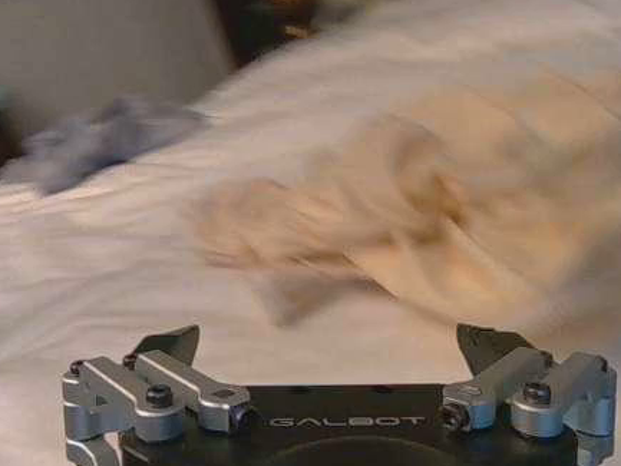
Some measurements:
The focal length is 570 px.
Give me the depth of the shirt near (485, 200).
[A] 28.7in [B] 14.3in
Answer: B
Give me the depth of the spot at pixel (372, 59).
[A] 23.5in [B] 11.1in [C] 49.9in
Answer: C
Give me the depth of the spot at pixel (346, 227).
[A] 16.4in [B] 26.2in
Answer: A
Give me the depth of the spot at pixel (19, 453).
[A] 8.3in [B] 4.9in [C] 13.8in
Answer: C
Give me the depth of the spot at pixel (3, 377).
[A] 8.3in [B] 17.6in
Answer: B
